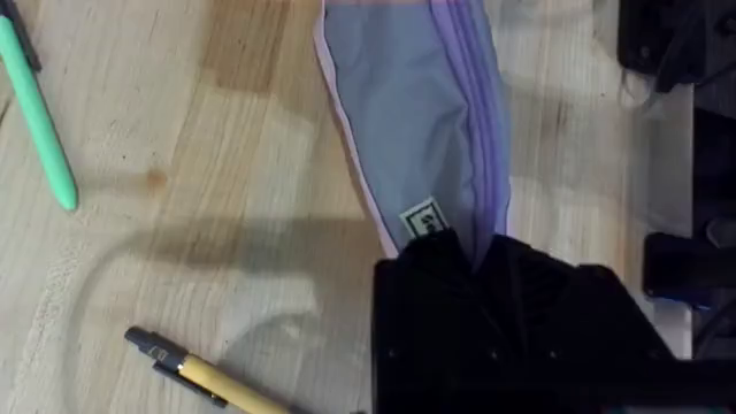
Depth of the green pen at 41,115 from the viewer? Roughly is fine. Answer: Close to 9in.
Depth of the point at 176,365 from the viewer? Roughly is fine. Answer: Close to 9in.
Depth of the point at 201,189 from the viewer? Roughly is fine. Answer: Close to 10in.
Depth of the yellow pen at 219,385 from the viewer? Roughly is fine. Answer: Close to 9in.
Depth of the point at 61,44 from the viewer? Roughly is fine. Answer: Close to 9in.
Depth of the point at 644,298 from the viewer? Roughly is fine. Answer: Close to 11in.
